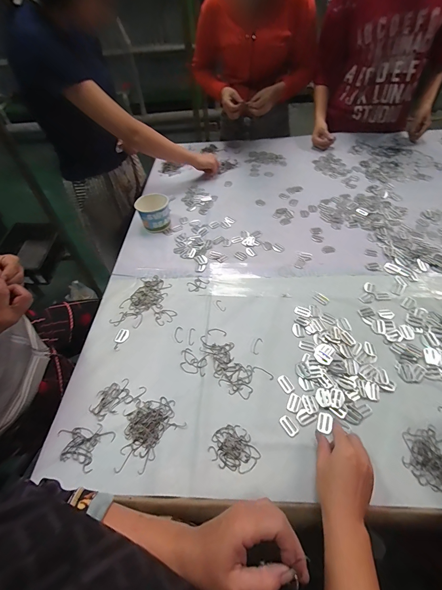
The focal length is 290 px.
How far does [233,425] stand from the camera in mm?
494

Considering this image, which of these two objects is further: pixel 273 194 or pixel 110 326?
pixel 273 194

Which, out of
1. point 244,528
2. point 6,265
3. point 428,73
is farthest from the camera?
point 428,73

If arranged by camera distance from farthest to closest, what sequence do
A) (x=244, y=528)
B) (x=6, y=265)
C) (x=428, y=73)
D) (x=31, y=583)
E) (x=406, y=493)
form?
(x=428, y=73) > (x=6, y=265) > (x=406, y=493) > (x=244, y=528) > (x=31, y=583)

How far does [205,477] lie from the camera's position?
1.473ft

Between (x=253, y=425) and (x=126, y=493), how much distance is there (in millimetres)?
221

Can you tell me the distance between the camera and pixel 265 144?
1225 mm

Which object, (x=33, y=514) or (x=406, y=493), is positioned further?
(x=406, y=493)

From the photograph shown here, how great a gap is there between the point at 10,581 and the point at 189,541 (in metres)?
0.170

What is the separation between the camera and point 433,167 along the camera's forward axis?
1005 mm

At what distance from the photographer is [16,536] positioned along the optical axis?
204 mm

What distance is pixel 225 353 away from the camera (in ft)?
1.918

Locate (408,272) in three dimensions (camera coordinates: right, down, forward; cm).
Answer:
(44.7, -5.2, 69.1)

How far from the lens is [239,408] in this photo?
0.513m

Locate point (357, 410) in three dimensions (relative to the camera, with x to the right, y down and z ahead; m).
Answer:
(0.234, 0.198, 0.498)

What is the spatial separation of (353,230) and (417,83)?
776 mm

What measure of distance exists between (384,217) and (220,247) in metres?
0.480

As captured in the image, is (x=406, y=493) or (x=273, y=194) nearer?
(x=406, y=493)

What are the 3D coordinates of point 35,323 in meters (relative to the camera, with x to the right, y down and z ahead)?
(-0.482, 0.074, 0.751)

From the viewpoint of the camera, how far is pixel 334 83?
123.8 cm

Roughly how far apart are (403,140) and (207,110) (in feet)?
5.572

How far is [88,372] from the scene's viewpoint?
1.891 feet

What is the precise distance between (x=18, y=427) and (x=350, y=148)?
1.352 meters
